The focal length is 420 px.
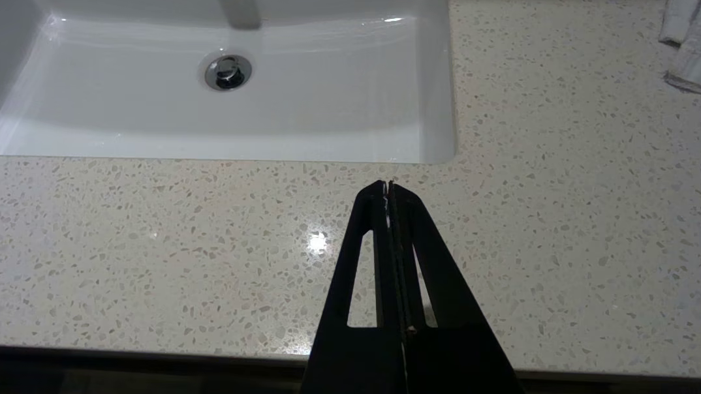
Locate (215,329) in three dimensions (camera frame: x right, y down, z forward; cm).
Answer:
(-7.1, 6.9, 21.9)

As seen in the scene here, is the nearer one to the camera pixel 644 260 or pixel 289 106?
pixel 644 260

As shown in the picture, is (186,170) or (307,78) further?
(307,78)

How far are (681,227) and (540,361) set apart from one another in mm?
117

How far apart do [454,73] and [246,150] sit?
23.7cm

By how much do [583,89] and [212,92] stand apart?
38.2 centimetres

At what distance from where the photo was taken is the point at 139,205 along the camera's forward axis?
262 mm

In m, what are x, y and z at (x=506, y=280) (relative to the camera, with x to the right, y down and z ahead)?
(0.084, 0.045, 0.223)

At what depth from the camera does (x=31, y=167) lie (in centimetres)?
28.4

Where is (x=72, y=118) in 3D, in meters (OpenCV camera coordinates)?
(-0.313, -0.088, 0.477)

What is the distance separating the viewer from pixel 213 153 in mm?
446

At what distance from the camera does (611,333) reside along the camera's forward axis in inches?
8.14

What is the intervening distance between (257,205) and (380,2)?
0.342 metres

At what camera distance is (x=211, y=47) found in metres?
0.527

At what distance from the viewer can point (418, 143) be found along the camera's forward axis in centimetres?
40.9

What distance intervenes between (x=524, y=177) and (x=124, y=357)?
247 mm

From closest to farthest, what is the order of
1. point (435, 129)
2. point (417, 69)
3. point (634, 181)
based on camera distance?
point (634, 181) < point (435, 129) < point (417, 69)

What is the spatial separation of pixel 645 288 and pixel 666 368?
0.132ft

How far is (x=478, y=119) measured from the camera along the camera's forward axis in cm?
27.7

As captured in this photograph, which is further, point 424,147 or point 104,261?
point 424,147

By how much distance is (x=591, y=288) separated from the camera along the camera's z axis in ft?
0.717

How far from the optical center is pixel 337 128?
0.444m

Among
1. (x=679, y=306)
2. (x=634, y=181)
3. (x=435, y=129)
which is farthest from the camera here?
(x=435, y=129)
